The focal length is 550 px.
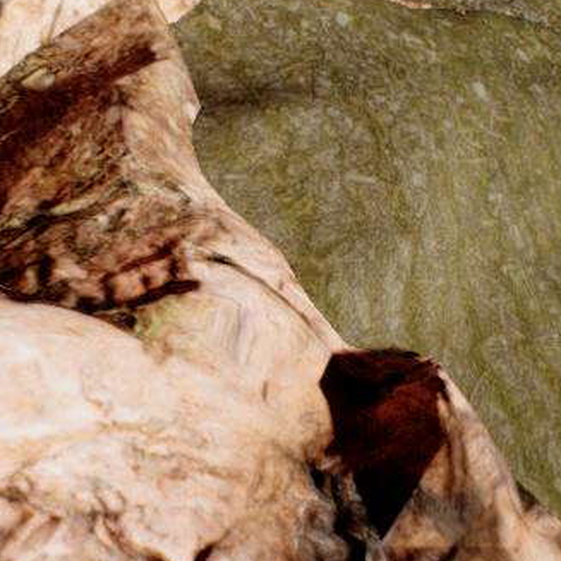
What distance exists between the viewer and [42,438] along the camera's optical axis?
814 centimetres

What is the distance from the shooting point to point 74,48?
16617mm

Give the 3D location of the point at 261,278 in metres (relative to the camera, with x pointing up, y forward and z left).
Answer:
(0.07, 12.57, 0.31)

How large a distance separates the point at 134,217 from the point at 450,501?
888 centimetres

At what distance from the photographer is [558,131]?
26.8 m

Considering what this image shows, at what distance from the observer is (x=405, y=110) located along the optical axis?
19892mm

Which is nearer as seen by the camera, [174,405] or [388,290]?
[174,405]

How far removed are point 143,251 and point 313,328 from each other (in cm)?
418

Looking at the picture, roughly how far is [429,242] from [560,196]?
12.1 m

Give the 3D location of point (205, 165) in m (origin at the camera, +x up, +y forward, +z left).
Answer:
(3.14, 15.35, 1.89)

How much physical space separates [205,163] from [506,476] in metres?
10.9

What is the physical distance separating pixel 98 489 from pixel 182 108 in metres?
10.7

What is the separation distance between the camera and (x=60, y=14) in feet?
54.0

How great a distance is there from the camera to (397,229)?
1663cm

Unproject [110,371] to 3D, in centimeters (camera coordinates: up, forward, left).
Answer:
(-140, 941, 255)

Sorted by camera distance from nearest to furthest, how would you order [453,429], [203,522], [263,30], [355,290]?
[203,522], [453,429], [355,290], [263,30]

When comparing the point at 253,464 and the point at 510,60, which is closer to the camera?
the point at 253,464

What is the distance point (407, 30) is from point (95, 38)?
14.3m

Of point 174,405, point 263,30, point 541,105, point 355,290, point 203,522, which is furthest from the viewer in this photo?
point 541,105

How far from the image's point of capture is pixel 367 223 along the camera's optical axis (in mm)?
16172

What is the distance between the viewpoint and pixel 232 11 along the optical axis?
20861 mm

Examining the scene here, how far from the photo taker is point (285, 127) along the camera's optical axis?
16.8m

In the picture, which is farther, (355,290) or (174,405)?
(355,290)
